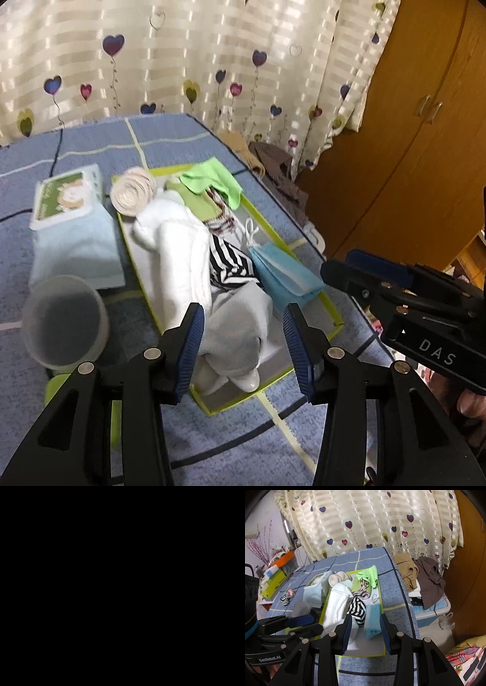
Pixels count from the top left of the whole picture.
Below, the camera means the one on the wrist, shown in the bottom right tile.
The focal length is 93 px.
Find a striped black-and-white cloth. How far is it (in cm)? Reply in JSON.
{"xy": [357, 607], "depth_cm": 22.3}
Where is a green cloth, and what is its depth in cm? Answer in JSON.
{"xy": [369, 576], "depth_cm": 27.9}
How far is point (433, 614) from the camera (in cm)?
50.5
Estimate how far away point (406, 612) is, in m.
0.203
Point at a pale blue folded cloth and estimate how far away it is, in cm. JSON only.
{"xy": [313, 592], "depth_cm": 25.1}
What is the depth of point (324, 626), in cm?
20.0
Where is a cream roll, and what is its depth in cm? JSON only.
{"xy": [338, 579], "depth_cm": 28.2}
